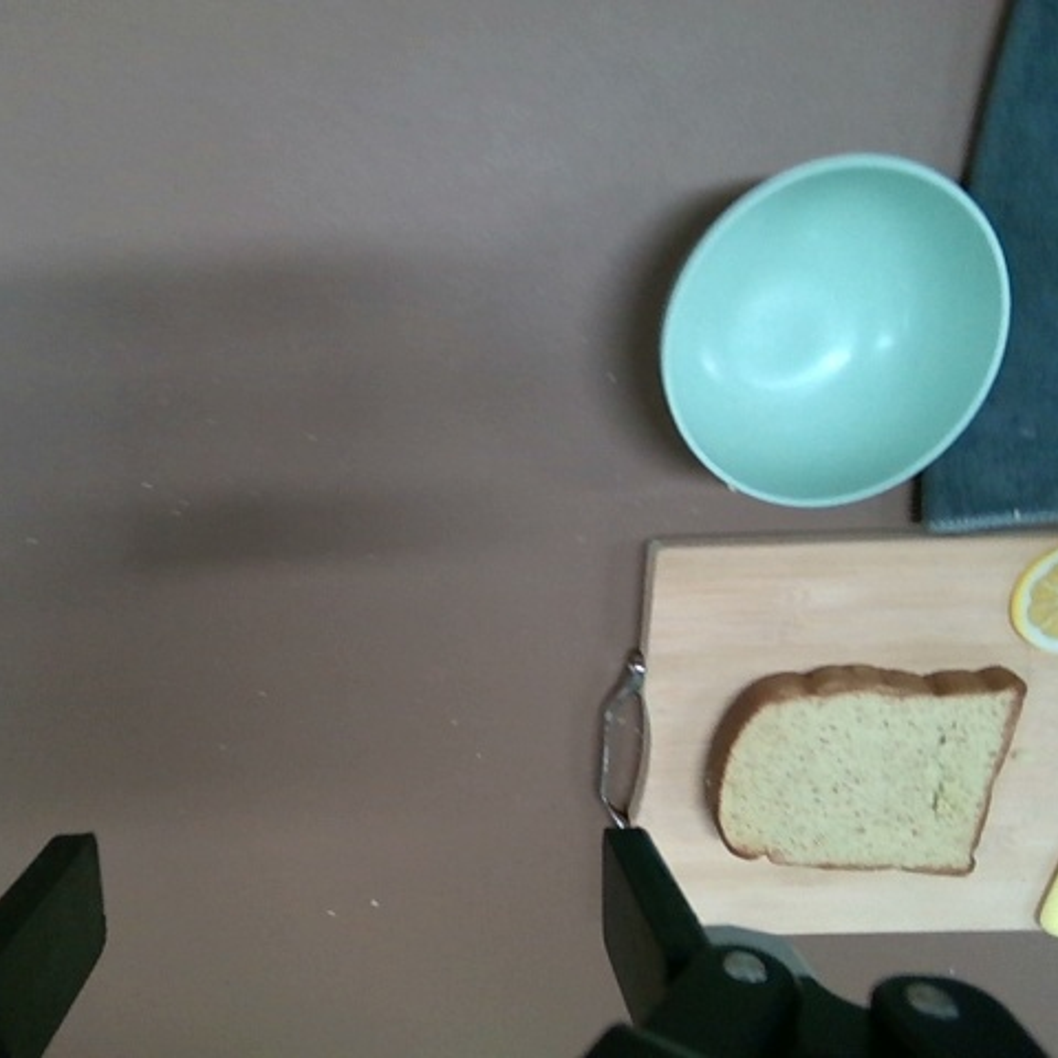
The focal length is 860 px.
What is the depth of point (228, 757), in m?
0.454
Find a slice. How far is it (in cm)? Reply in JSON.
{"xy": [867, 763], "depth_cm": 42.3}
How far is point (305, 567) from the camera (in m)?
0.416
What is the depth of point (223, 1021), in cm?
51.8
